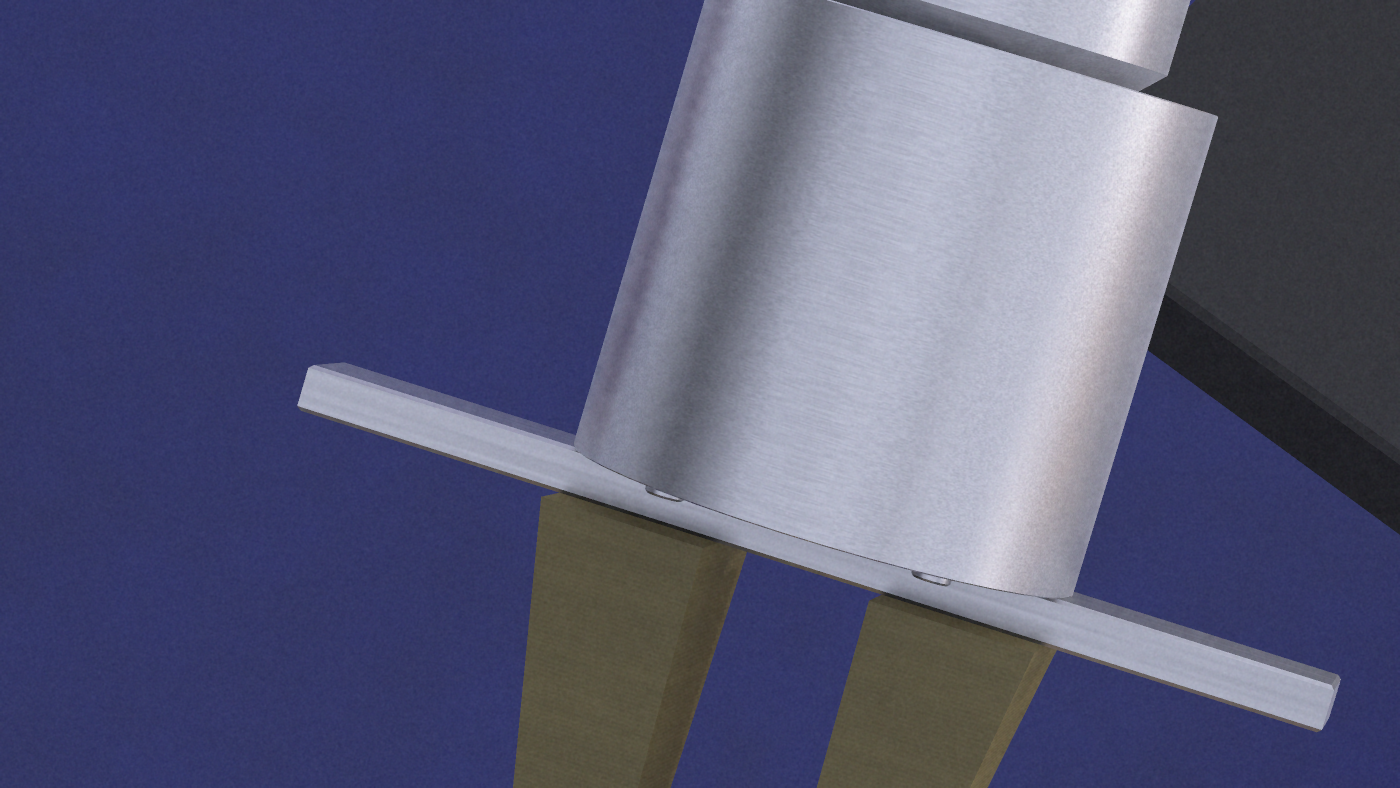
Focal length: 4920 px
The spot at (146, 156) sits 2.22 metres from the camera.
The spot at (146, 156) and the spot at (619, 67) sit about 0.22 metres from each other.
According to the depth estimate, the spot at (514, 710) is 2.09 metres from the camera.
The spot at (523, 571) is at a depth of 2.13 metres.
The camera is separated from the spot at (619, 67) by 2.26 metres.
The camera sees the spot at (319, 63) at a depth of 2.25 metres.
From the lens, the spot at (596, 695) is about 0.60 metres away.
